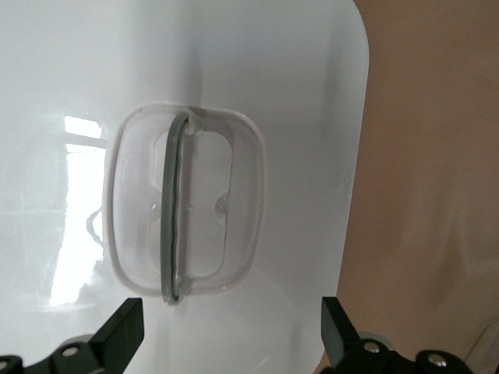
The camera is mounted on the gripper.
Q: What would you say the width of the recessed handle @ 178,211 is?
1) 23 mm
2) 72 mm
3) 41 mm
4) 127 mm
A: 4
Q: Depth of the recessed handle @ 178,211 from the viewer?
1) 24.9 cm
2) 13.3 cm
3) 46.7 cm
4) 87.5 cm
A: 1
